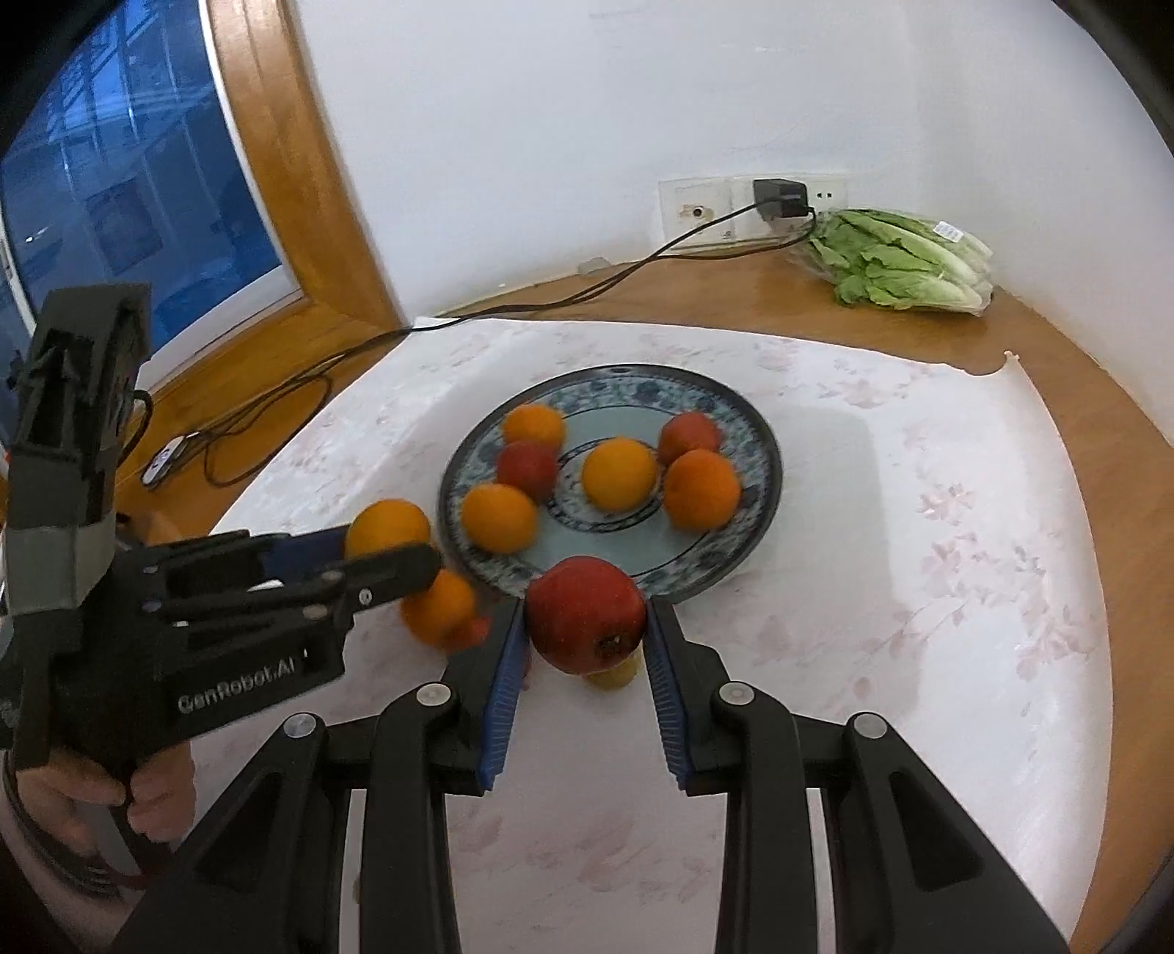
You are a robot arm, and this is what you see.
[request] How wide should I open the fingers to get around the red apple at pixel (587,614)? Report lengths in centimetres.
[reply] Roughly 3.0 centimetres.
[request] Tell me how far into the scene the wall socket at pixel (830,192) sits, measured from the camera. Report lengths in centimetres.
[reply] 43.5 centimetres, roughly.
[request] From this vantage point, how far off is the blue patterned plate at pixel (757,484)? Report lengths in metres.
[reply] Maybe 0.206 metres.
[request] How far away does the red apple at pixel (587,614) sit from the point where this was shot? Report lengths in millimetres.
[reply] I'd estimate 106 millimetres.
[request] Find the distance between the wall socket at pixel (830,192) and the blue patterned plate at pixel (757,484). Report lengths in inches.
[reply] Approximately 20.2 inches.
